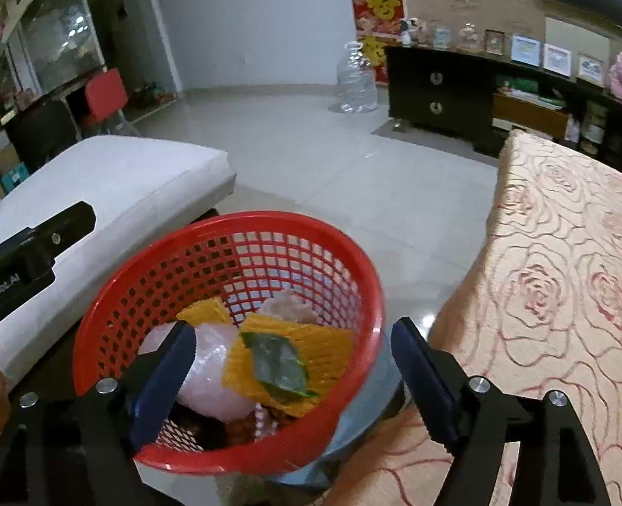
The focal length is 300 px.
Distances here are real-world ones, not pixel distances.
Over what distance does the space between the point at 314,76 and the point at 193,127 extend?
0.971 m

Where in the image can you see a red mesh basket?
(247, 237)

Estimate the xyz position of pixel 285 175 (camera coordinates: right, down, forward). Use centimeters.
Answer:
(-10.6, -32.3, 123.8)

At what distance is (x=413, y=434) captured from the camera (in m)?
0.161

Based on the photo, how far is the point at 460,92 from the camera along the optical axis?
3.465ft

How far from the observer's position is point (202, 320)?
0.831ft

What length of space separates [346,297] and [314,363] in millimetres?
51

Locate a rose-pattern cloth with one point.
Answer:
(592, 292)

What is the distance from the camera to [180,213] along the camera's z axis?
0.432 m

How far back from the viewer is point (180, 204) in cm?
42.7

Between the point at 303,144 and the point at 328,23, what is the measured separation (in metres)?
0.990

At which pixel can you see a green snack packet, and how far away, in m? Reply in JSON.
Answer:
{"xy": [277, 364], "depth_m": 0.138}

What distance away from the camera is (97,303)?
18.9 cm

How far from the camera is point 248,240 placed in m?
0.264

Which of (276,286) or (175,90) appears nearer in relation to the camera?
(276,286)

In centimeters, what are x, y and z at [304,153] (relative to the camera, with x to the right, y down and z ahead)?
(-2.6, -45.8, 135.8)

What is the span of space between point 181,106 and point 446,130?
2.575m

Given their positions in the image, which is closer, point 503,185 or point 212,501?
point 503,185

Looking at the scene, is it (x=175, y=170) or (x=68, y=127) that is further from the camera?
(x=68, y=127)

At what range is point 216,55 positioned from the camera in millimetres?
2333

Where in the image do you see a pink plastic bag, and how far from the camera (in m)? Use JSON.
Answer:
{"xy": [207, 365], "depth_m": 0.184}
